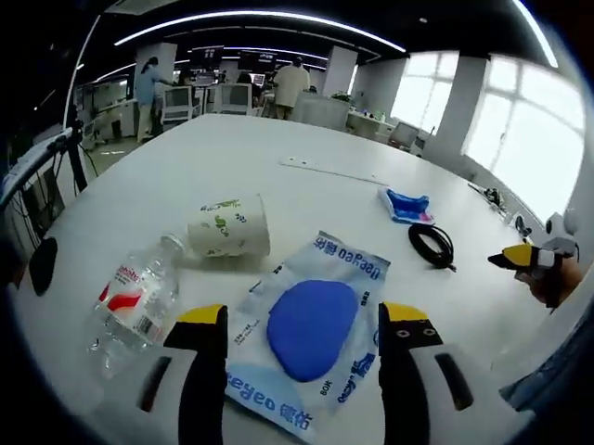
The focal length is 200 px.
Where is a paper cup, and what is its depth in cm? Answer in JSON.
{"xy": [229, 226], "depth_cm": 17.7}
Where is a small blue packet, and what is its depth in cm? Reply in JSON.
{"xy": [406, 206], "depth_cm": 37.9}
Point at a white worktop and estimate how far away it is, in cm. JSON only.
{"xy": [186, 176], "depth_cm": 32.6}
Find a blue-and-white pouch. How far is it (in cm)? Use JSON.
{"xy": [311, 326], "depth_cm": 15.6}
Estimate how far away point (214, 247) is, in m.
0.177
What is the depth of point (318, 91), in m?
4.924
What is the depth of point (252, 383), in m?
0.106
